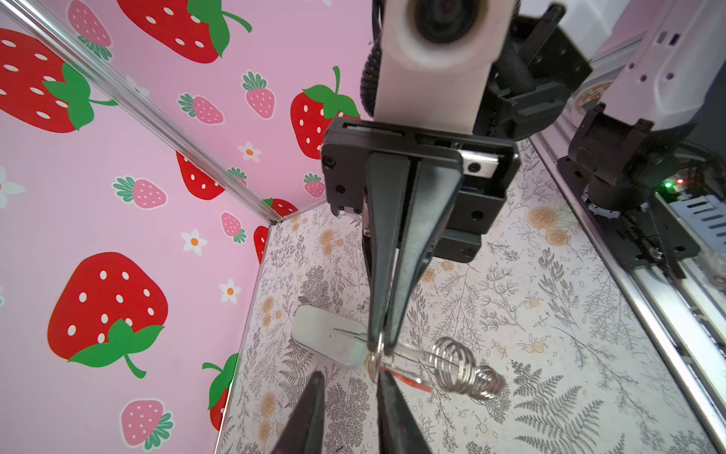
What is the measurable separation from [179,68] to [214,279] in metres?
0.45

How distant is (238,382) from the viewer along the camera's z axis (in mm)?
581

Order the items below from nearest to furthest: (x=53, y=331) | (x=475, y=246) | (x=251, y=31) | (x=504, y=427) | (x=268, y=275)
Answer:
(x=475, y=246)
(x=504, y=427)
(x=53, y=331)
(x=251, y=31)
(x=268, y=275)

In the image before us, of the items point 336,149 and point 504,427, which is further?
point 504,427

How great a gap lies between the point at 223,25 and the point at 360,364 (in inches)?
24.81

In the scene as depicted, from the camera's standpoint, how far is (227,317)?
2.135ft

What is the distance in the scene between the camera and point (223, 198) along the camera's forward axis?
2.421ft

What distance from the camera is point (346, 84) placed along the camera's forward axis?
1.806 feet

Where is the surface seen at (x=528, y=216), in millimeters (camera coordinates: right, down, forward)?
(296, -35, 428)

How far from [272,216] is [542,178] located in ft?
2.41

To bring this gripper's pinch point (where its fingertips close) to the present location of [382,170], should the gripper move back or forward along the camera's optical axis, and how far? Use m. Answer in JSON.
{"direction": "forward", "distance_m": 0.028}

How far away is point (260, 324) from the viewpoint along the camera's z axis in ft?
2.08

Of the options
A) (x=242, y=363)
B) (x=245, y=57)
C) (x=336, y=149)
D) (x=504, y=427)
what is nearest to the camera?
(x=336, y=149)

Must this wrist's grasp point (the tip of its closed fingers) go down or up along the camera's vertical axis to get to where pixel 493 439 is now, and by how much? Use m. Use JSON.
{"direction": "down", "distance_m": 0.183}

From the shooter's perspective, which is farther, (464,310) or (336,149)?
(464,310)

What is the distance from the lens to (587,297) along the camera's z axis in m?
0.34

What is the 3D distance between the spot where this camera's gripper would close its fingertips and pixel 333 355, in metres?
0.38

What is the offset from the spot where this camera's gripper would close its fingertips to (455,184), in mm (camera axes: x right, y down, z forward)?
(48, -74, 22)

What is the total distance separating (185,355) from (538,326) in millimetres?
658

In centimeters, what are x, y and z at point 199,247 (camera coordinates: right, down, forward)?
(-38.3, 2.0, 63.8)

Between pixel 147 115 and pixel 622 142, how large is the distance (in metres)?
0.85

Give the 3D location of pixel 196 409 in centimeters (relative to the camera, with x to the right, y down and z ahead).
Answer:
(-32.8, 33.6, 53.6)

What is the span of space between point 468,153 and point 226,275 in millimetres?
691

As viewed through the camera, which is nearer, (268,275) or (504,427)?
(504,427)

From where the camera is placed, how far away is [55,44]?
48.3cm

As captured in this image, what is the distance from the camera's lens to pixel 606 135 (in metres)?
0.28

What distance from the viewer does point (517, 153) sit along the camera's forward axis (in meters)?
0.13
